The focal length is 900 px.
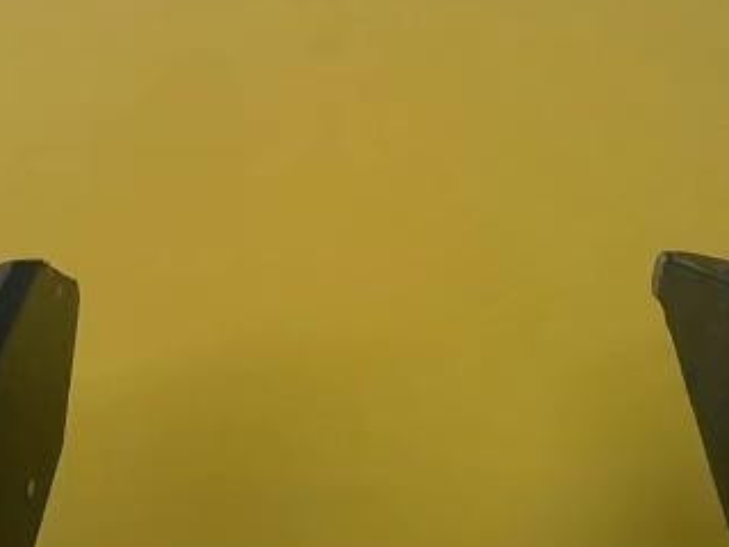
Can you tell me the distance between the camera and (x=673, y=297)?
0.102 metres

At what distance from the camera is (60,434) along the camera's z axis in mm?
94

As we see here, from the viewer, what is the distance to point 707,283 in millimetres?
93

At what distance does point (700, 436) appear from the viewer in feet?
0.311

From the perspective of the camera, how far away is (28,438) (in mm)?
80
